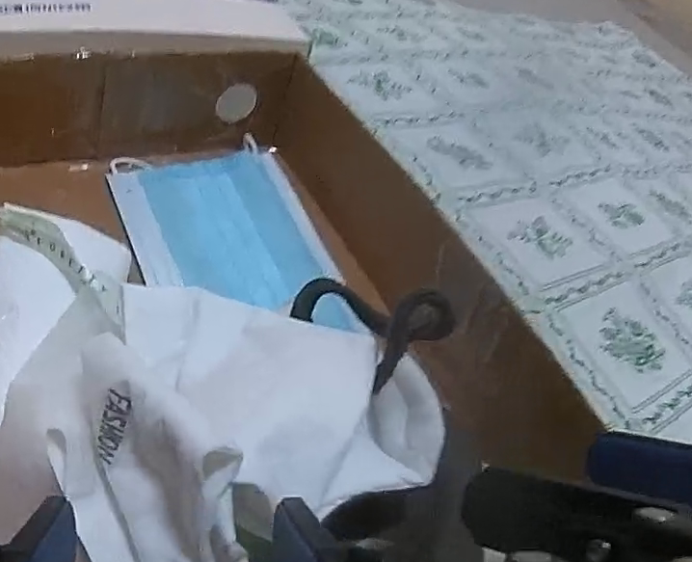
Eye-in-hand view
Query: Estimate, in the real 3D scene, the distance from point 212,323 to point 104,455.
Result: approx. 6.3 cm
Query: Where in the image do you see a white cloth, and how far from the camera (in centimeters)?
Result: 247,390, 21.2 cm
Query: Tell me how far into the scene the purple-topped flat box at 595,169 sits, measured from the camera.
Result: purple-topped flat box not visible
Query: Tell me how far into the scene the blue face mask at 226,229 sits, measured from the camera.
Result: approx. 34.2 cm
